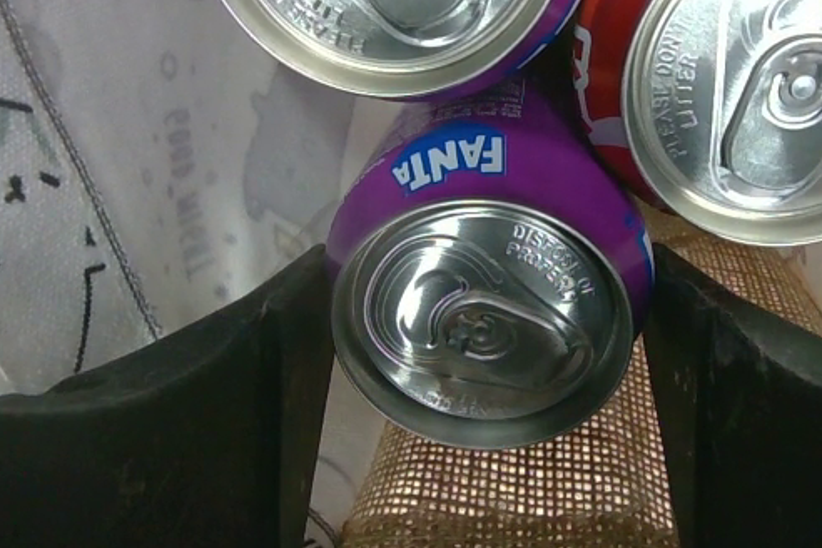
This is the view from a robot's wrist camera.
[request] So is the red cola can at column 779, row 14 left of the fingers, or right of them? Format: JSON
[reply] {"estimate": "right"}
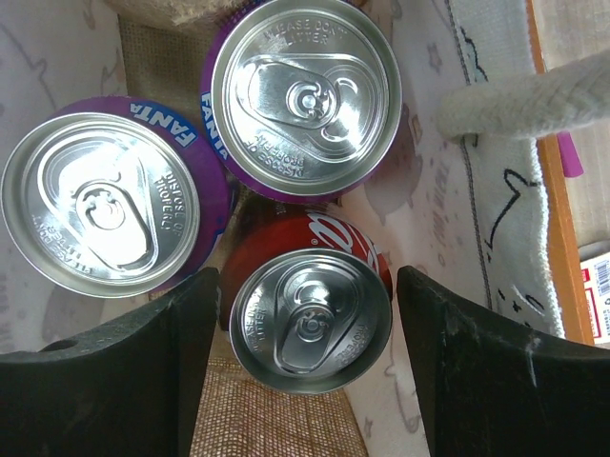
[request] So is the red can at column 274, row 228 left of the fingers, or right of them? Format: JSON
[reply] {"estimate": "left"}
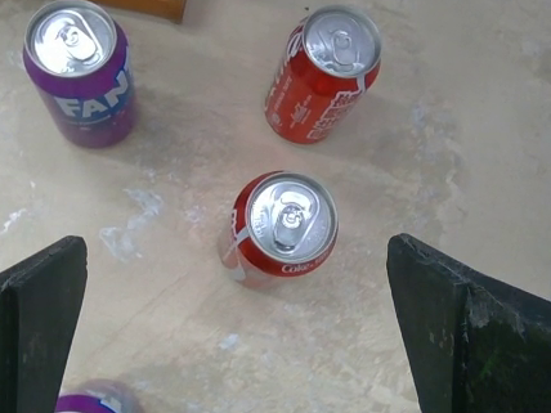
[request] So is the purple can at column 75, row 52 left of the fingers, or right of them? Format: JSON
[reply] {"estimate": "left"}
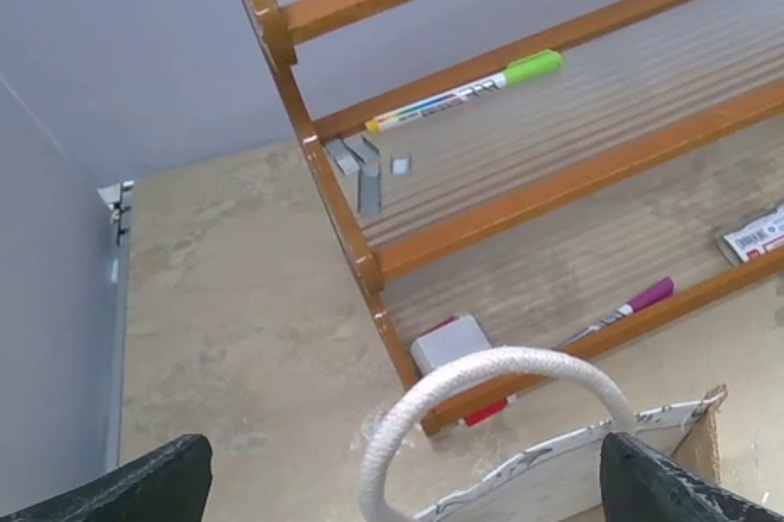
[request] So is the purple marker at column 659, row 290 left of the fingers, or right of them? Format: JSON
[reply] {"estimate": "right"}
